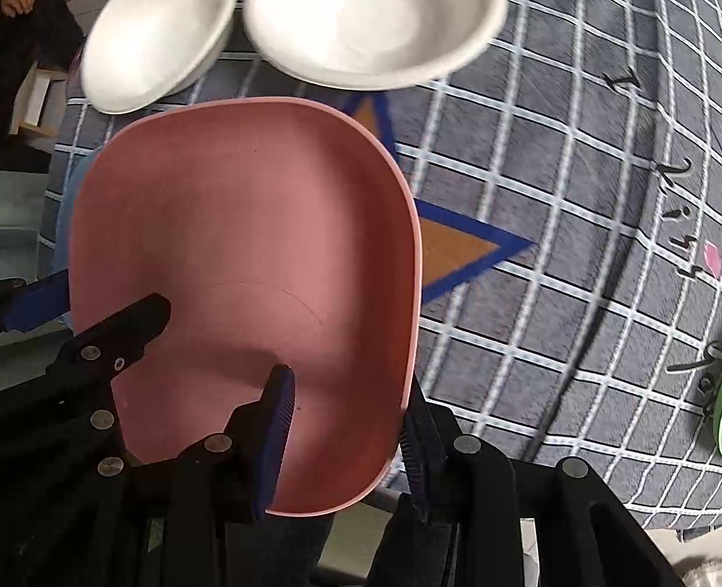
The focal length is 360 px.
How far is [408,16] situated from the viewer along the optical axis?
0.735 ft

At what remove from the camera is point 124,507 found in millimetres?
53

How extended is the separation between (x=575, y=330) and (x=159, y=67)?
449 mm

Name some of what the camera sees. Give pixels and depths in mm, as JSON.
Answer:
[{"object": "table", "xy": [572, 144], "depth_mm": 240}]

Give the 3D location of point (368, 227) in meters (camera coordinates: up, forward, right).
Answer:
(0.022, 0.123, 0.003)

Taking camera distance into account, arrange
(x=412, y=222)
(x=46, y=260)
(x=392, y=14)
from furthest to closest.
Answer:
(x=46, y=260) → (x=392, y=14) → (x=412, y=222)

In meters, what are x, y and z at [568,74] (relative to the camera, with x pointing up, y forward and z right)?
(0.184, 0.231, 0.182)

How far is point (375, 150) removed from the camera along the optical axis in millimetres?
104

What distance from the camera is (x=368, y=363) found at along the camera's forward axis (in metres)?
0.128

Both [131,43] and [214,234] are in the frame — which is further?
[131,43]

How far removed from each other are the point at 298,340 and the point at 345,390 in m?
0.026

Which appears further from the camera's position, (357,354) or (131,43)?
(131,43)

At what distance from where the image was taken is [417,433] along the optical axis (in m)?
0.088

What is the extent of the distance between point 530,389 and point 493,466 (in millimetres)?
233

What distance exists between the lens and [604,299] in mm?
249

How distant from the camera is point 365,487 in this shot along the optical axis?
0.110 metres

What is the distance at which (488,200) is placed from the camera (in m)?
0.260

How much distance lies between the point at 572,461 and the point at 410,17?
301 mm
